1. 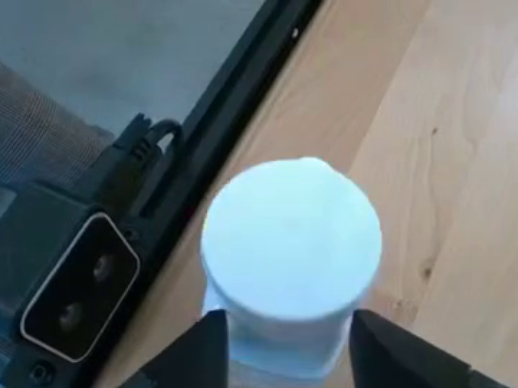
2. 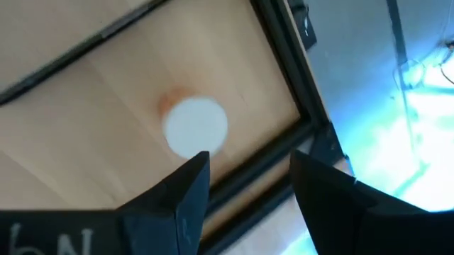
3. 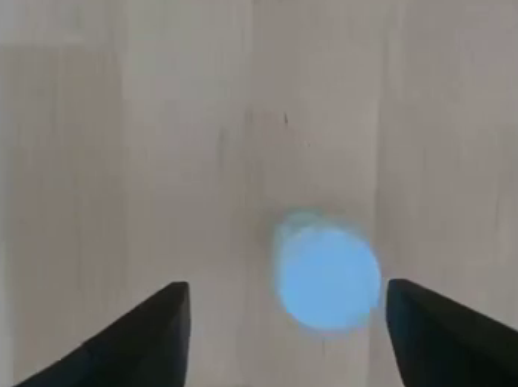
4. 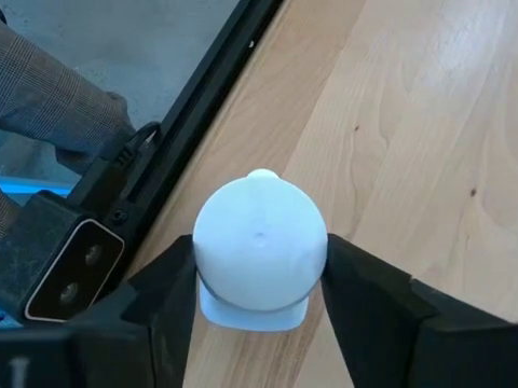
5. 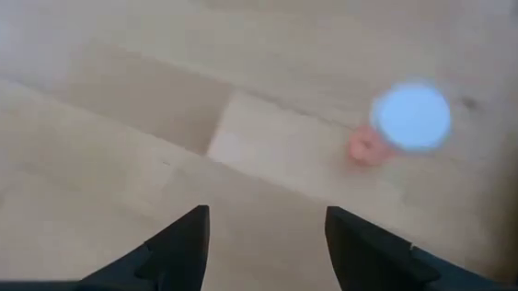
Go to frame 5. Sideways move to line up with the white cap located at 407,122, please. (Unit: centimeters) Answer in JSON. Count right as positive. {"right_cm": 5.1}
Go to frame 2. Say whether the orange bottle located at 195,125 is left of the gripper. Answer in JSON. {"result": true}
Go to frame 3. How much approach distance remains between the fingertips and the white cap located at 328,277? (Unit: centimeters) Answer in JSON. {"result_cm": 1.9}
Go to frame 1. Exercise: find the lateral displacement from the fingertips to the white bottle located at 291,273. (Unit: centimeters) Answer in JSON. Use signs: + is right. {"right_cm": -0.2}
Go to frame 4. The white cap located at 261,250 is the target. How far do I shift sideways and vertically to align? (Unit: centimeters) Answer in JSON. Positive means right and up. {"right_cm": -0.1, "up_cm": 0.5}
